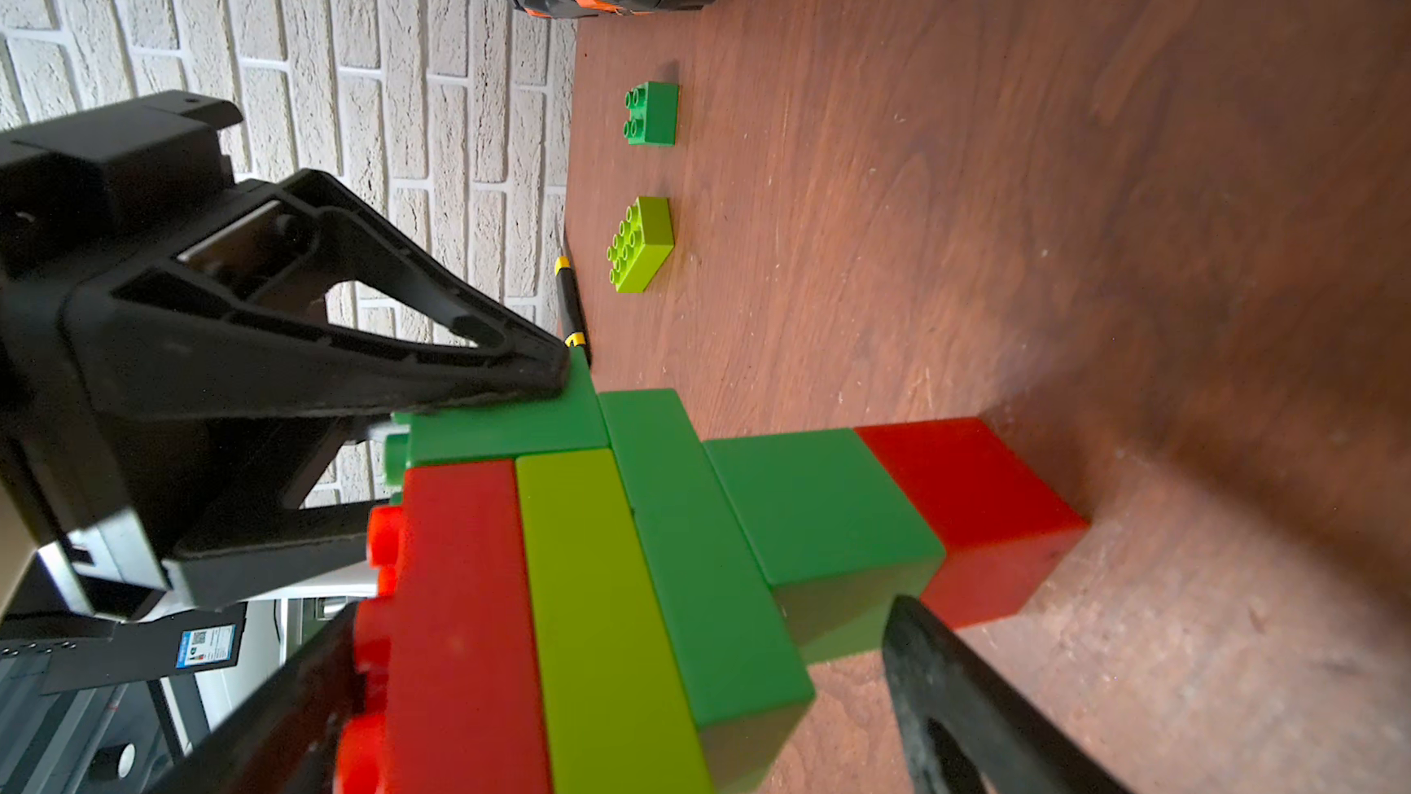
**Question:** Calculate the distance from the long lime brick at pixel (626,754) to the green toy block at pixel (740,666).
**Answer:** 0.020 meters

